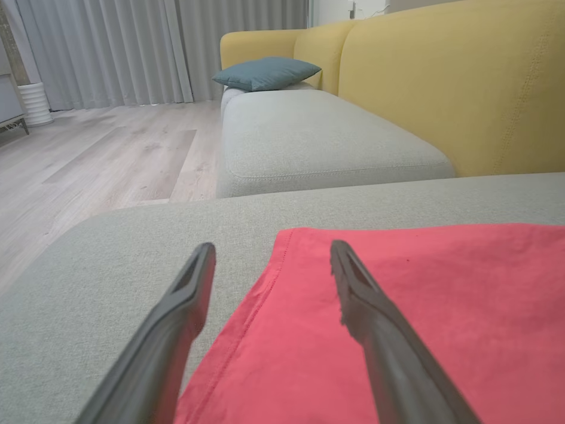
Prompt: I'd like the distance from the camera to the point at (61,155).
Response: 74.4 inches

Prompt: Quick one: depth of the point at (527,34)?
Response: 22.4 inches

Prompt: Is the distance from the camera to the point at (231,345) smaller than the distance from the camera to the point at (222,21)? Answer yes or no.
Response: Yes

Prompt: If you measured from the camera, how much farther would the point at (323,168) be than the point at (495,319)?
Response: 17.0 inches

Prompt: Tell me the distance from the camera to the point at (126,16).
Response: 121.4 inches

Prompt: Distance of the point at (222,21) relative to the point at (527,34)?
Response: 135.7 inches

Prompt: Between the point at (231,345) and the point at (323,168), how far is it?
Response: 19.6 inches

